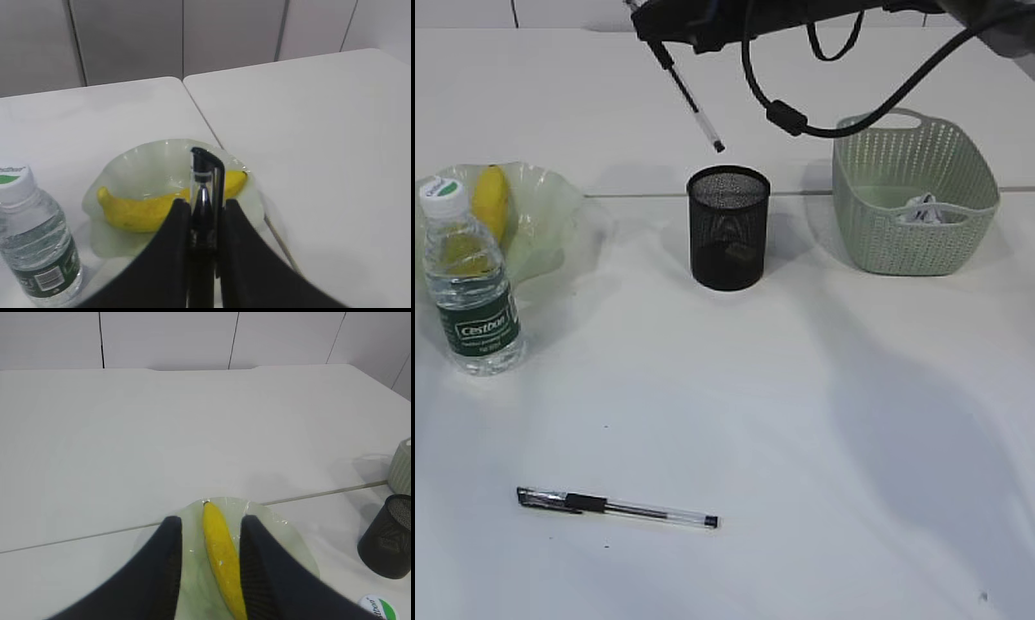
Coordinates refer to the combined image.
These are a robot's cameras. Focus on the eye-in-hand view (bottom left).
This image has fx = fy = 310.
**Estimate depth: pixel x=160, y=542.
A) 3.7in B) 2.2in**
A)

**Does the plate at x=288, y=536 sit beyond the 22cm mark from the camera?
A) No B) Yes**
B)

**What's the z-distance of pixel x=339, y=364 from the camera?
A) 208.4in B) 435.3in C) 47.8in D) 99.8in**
C)

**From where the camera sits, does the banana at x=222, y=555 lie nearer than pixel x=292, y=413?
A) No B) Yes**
B)

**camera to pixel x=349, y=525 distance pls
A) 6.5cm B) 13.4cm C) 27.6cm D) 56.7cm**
D)

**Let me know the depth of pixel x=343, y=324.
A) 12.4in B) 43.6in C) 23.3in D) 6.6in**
B)

